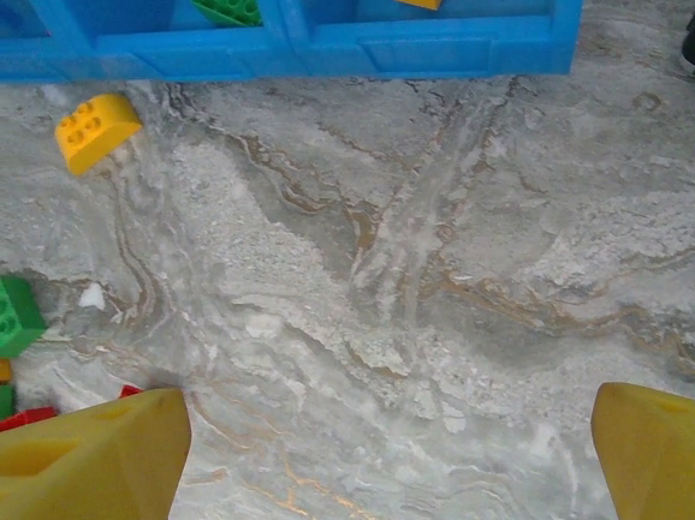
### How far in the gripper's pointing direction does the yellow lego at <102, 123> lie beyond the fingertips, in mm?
266

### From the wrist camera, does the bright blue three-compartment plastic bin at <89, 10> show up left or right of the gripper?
left

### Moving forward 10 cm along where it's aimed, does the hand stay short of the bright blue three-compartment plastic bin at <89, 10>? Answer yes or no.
yes

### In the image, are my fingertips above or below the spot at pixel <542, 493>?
above

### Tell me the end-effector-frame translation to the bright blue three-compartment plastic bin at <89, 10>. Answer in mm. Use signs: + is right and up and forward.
-188, 74, 257

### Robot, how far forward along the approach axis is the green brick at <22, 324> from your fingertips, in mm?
186

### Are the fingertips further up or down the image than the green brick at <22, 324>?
down

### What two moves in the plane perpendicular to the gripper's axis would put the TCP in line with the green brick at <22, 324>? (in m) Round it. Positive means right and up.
-0.24, -0.12

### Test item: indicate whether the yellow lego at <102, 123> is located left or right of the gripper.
left

